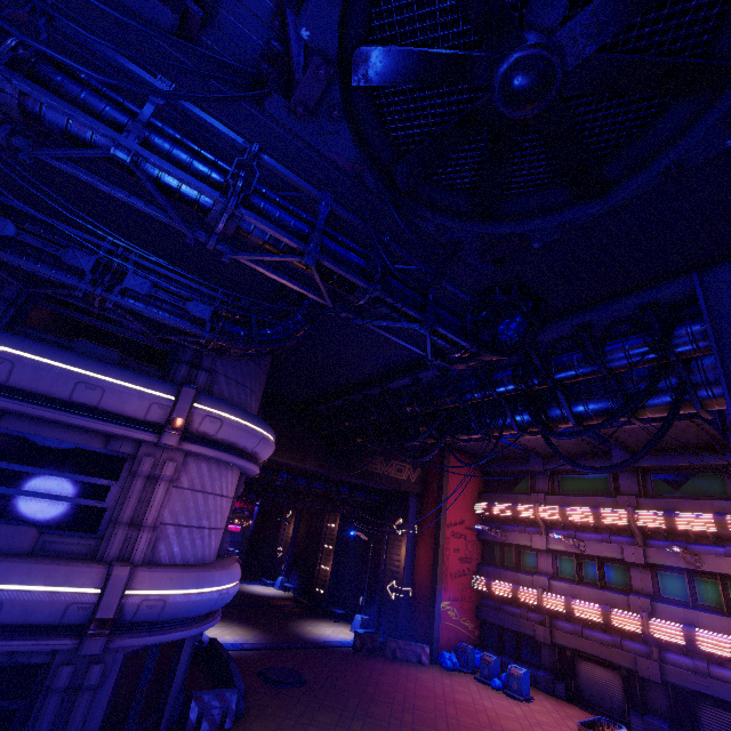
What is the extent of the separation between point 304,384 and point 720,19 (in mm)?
17103

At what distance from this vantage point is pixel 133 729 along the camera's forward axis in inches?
390

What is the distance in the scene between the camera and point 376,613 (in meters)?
24.6

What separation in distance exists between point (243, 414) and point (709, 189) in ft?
40.1

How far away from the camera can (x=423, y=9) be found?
432cm

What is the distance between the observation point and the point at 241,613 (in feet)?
80.9

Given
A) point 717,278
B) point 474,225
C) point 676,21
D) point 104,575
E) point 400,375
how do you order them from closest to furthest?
1. point 676,21
2. point 474,225
3. point 717,278
4. point 104,575
5. point 400,375

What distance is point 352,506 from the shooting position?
26.7 meters

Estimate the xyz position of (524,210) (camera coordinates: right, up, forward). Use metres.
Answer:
(2.79, 2.71, 6.41)

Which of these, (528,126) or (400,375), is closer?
(528,126)

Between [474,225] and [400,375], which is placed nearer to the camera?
[474,225]

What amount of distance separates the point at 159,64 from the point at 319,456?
20.1m

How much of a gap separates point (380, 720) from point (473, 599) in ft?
40.9

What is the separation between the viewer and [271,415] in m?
21.2

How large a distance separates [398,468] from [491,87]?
2364cm

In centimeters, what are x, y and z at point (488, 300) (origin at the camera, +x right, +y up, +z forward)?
(313, 164, 930)

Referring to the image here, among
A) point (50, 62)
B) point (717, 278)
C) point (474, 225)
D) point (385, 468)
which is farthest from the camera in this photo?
point (385, 468)

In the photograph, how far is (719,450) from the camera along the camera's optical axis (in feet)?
55.4

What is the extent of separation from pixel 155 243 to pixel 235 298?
2766 millimetres

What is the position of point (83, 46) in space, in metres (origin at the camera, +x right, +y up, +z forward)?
(-4.49, 5.09, 5.82)

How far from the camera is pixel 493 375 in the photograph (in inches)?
509

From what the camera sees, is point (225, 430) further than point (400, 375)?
No

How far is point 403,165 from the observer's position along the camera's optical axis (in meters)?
5.77
